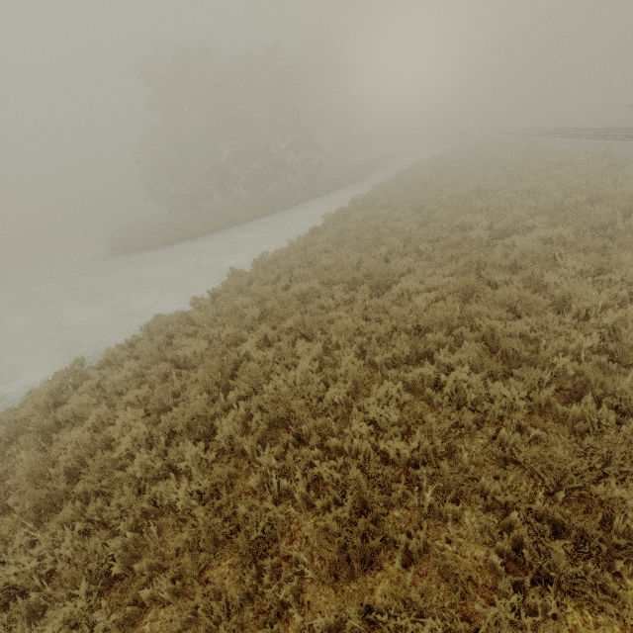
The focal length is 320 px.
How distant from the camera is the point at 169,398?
21.9 ft

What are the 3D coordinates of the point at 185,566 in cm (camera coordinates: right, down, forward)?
(-159, 303, 385)

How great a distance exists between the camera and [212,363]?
6.65 m

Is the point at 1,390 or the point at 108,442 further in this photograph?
the point at 1,390

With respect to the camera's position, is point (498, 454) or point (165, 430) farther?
point (165, 430)

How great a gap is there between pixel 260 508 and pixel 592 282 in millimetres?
8275

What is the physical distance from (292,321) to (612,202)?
11322mm

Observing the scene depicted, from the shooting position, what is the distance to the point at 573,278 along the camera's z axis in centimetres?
696

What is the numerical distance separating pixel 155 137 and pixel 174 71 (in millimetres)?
7668

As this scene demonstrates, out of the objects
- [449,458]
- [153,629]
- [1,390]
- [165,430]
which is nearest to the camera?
[153,629]

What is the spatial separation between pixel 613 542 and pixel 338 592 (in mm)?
2735

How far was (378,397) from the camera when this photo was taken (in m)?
4.85

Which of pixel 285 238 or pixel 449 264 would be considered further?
pixel 285 238

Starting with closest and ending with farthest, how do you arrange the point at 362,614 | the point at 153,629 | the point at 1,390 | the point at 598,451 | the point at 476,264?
1. the point at 362,614
2. the point at 153,629
3. the point at 598,451
4. the point at 476,264
5. the point at 1,390

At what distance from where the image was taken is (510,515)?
3.21m

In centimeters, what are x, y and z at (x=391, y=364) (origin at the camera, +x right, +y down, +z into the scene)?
(143, 92, 608)

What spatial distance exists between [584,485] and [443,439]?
1.48 m

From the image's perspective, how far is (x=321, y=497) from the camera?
3.97 m

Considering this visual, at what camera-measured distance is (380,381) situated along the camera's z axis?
19.0 ft
